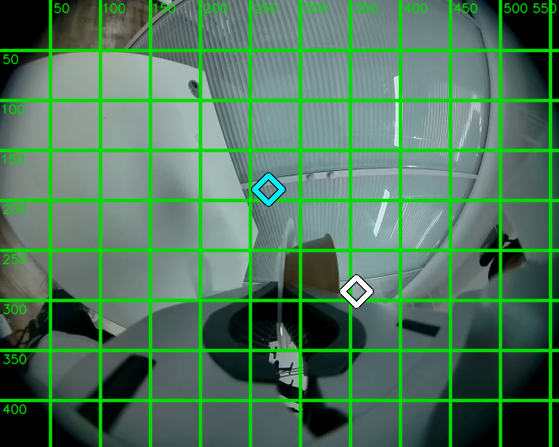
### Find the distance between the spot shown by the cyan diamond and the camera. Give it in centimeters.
68

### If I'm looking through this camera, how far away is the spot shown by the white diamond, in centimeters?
133

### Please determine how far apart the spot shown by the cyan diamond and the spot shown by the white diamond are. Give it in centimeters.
154

